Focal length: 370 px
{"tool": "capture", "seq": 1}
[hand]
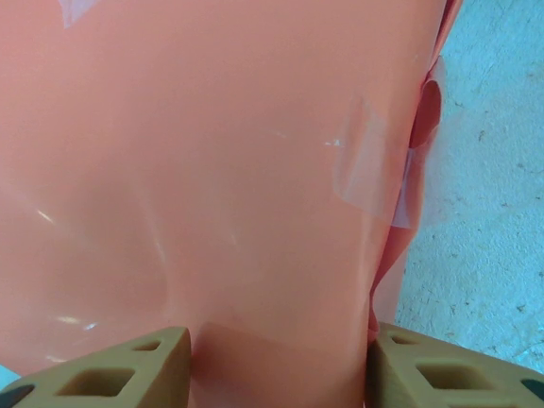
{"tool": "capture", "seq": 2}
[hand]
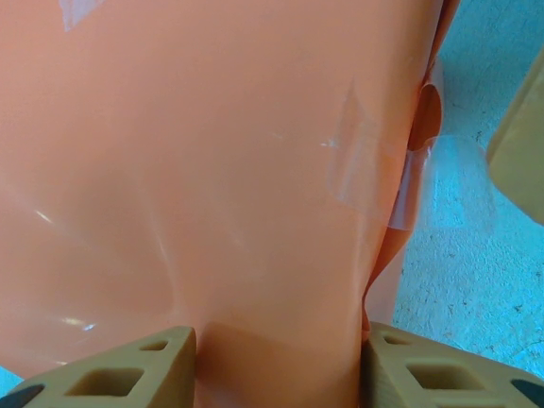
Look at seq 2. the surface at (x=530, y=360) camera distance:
12.2 cm
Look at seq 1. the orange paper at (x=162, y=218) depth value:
10.0 cm
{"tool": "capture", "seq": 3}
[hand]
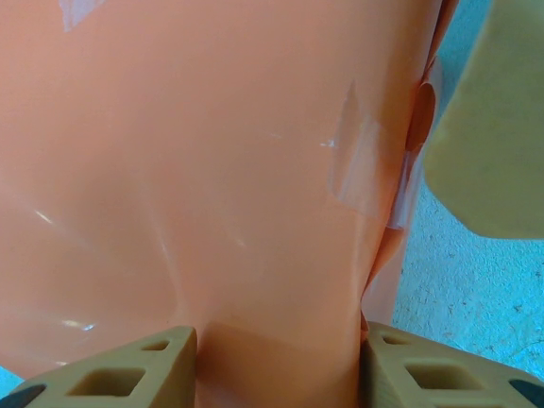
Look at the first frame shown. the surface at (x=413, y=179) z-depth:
14.6 cm
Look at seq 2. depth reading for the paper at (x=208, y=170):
9.5 cm
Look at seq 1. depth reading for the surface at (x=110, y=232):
10.9 cm
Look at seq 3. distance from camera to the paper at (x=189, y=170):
9.7 cm
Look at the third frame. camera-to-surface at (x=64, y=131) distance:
11.9 cm
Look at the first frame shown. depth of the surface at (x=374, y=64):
8.2 cm
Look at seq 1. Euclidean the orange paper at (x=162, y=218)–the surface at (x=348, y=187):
5.1 cm
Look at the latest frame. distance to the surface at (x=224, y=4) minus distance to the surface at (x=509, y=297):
-2.7 cm
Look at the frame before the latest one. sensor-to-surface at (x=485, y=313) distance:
12.9 cm
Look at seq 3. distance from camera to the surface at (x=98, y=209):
11.1 cm
